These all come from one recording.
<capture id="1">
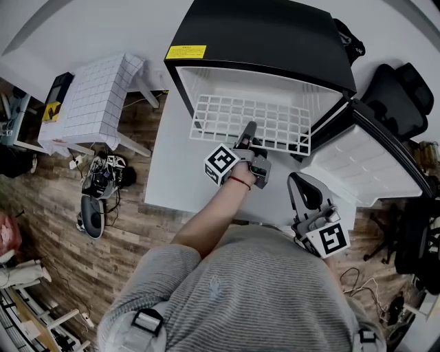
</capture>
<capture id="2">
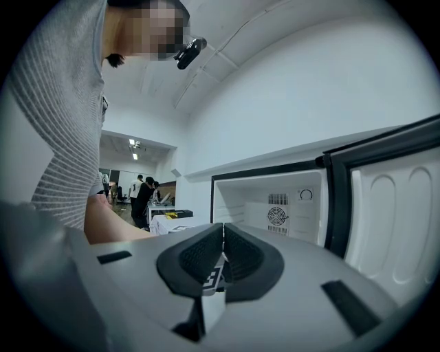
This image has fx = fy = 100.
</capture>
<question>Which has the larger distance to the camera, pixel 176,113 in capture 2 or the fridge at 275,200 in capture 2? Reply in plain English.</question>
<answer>Pixel 176,113 in capture 2 is farther.</answer>
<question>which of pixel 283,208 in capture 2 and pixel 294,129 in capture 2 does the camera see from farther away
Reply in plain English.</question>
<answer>My answer is pixel 294,129 in capture 2.</answer>
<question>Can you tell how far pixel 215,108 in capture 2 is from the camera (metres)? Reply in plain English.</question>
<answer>Estimated at 1.565 m.</answer>
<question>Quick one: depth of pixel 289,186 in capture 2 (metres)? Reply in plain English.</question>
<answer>0.386 m from the camera.</answer>
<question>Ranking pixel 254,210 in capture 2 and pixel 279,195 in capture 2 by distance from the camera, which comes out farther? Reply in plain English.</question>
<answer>Pixel 254,210 in capture 2 is the more distant one.</answer>
